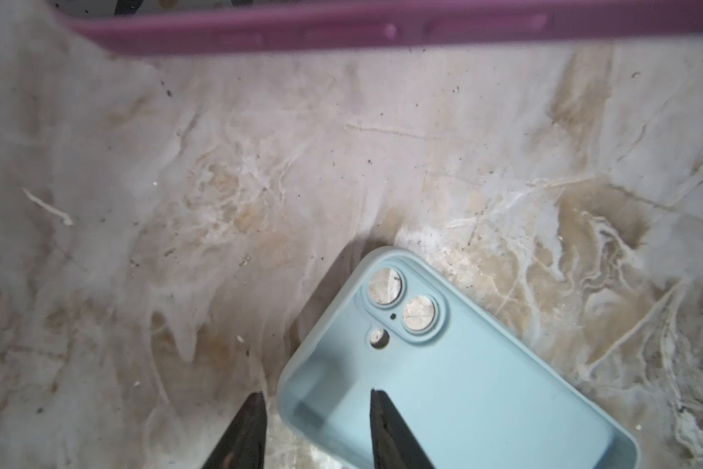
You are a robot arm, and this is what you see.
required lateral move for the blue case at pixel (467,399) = Right
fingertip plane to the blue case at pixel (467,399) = 1.8 cm
